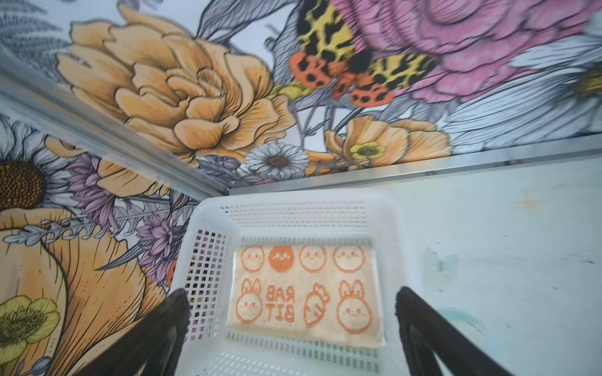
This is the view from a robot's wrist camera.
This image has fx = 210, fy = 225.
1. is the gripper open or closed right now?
it's open
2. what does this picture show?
a gripper's view of a white basket holding a cream cloth with orange cartoon prints, in front of a bold floral backdrop.
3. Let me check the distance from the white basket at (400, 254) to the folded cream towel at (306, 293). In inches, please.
6.6 inches
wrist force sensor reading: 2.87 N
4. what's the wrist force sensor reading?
2.87 N
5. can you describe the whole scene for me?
a white plastic basket with holes in its sides sits on a pale surface, with a cream cloth printed with orange cartoon faces lying inside it. behind it are panels covered in big colourful flowers, mostly orange, pink and white, with a pale metallic-looking strip along the bottom edge. two dark gripper fingers poke in from the bottom of the view.
